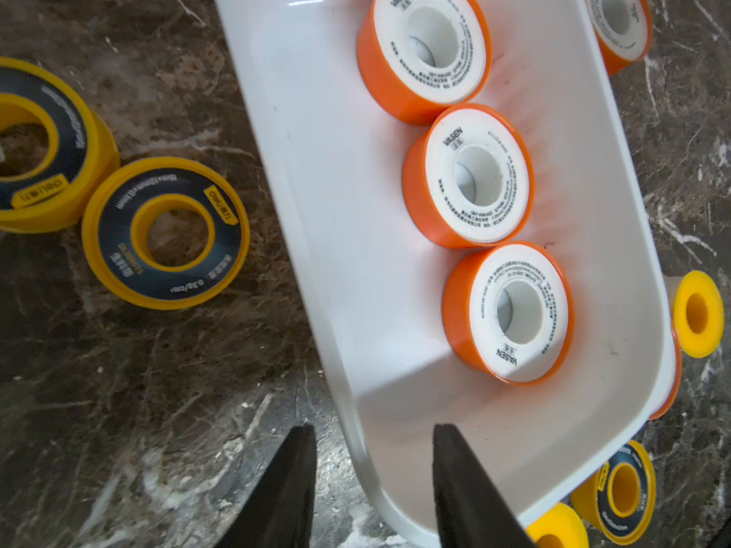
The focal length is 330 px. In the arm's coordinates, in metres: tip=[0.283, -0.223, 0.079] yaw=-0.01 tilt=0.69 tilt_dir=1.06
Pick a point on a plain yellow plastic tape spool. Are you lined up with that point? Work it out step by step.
Plain yellow plastic tape spool: at (12, 204)
Going straight down, the gripper lands at: (367, 434)
Offset right in the picture ≈ -0.112 m
Offset up in the picture ≈ 0.068 m
Picture right, in the arm's axes = (cos(yaw), sin(yaw)) = (cos(-0.01), sin(-0.01)) = (1.000, -0.010)
Picture up, in the arm's axes = (-sin(yaw), cos(yaw)) = (0.010, 1.000)
Move = offset right × picture right + offset up × picture up = -0.112 × (1.000, -0.010) + 0.068 × (0.010, 1.000) = (-0.111, 0.069) m
New position = tip + move = (0.283, -0.223) + (-0.111, 0.069) = (0.172, -0.154) m
Distance to move = √((-0.111)² + 0.069²) = 0.131 m
Lined up (within 0.02 m)? 0.131 ≥ 0.02, so no
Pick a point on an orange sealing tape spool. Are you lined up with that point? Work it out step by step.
Orange sealing tape spool: at (423, 39)
Going straight down, the gripper lands at: (367, 434)
Offset right in the picture ≈ 0.048 m
Offset up in the picture ≈ 0.167 m
Picture right, in the arm's axes = (cos(yaw), sin(yaw)) = (cos(-0.01), sin(-0.01)) = (1.000, -0.010)
Picture up, in the arm's axes = (-sin(yaw), cos(yaw)) = (0.010, 1.000)
Move = offset right × picture right + offset up × picture up = 0.048 × (1.000, -0.010) + 0.167 × (0.010, 1.000) = (0.050, 0.167) m
New position = tip + move = (0.283, -0.223) + (0.050, 0.167) = (0.333, -0.056) m
Distance to move = √(0.050² + 0.167²) = 0.174 m
Lined up (within 0.02 m)? 0.174 ≥ 0.02, so no
